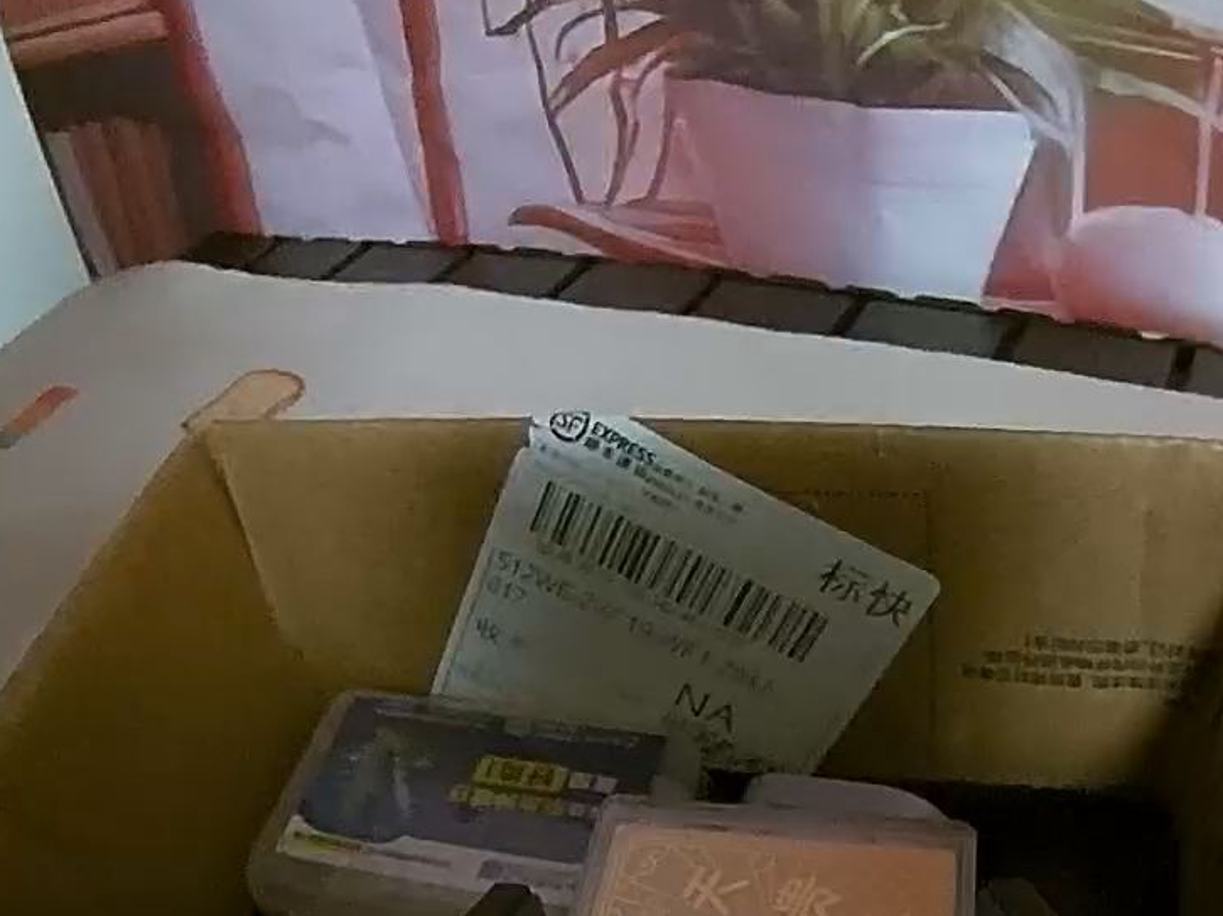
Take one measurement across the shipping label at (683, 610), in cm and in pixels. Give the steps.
Real size: about 7.8 cm
Opposite edges: (483, 538), (880, 681)
Size in the image = sqrt((880 - 483)^2 + (681 - 538)^2) = 422 px
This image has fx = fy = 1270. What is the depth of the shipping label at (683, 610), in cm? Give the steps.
Depth = focal length * real size / size in the image = 1270 * 7.8 / 422 = 23.5 cm
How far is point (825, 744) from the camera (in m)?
0.243
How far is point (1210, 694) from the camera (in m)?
0.214
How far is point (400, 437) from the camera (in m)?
0.222
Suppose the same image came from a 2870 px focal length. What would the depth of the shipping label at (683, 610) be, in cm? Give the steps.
Depth = focal length * real size / size in the image = 2870 * 7.8 / 422 = 53.0 cm
